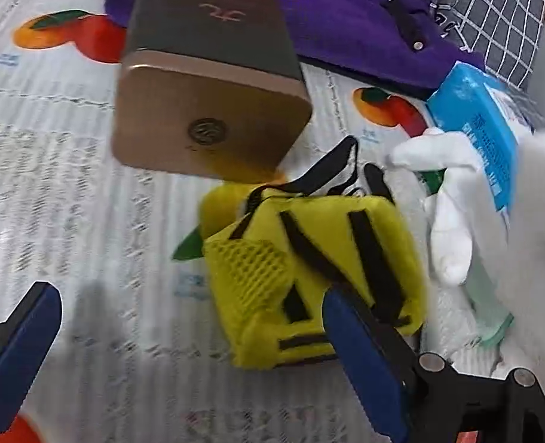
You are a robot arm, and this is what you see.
The front-to-back separation from point (22, 106) back to point (494, 191) is 101 millimeters.
Ranking point (122, 12) and point (200, 394) by depth, the farther comes out as point (122, 12).
From where the picture was taken, point (0, 191) is about 129 millimeters away.
Looking through the camera, point (25, 274) is about 121 millimeters away.
Point (25, 274) and point (200, 394) are 84 millimeters apart.
